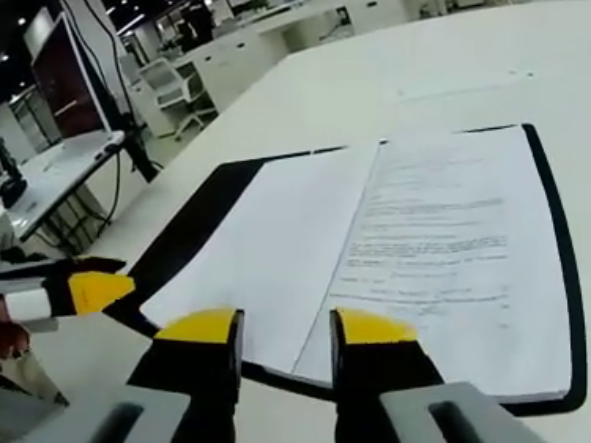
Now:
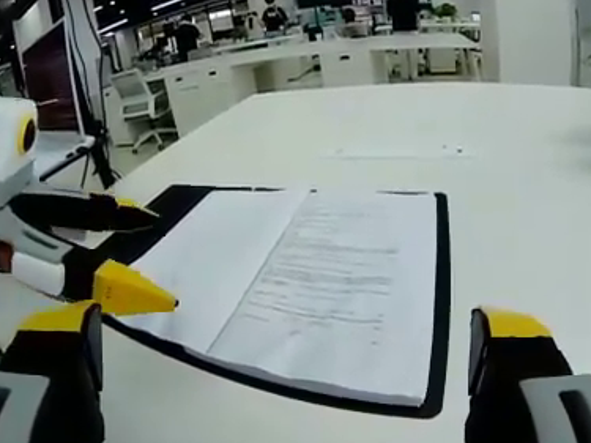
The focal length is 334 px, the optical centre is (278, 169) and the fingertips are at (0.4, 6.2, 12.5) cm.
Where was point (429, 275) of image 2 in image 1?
[545, 225]
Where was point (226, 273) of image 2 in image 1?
[300, 261]
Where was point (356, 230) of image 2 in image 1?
[448, 182]
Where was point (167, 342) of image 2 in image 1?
[243, 363]
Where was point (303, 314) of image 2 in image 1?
[408, 301]
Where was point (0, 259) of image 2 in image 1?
out of view
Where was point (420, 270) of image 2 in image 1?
[534, 221]
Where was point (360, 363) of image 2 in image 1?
[492, 356]
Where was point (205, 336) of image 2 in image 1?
[289, 348]
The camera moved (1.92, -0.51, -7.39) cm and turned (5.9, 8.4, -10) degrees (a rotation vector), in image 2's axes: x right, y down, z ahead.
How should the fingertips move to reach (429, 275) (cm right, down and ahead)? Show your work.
Match in image 1: (545, 225)
Lens distortion: too large to triangulate
Depth ≈ 29.0 cm
Right of the camera ≈ 14.7 cm
Down from the camera ≈ 10.3 cm
From the fingertips = (right, down, depth) − fingertips = (14.7, 10.3, 29.0) − (0.4, 6.2, 12.5) = (14.3, 4.1, 16.5) cm
If I closed now, would that point be between the fingertips? no
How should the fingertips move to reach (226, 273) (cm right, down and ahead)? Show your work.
Match in image 1: (300, 261)
Lens distortion: too large to triangulate
Depth ≈ 35.6 cm
Right of the camera ≈ -5.9 cm
Down from the camera ≈ 11.6 cm
From the fingertips = (right, down, depth) − fingertips = (-5.9, 11.6, 35.6) − (0.4, 6.2, 12.5) = (-6.3, 5.4, 23.1) cm
If I closed now, would that point be between the fingertips? no
